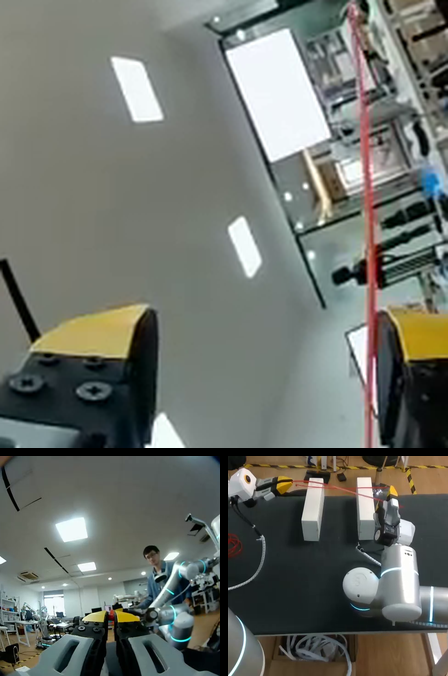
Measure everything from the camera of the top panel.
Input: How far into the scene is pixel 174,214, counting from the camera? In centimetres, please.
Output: 379.7 cm
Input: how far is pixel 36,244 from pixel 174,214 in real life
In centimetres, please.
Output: 166.4 cm
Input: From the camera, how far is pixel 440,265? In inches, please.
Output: 81.8 in
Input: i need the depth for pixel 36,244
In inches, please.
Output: 88.3 in
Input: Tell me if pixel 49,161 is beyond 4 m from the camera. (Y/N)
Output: N
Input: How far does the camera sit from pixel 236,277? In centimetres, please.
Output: 459.8 cm
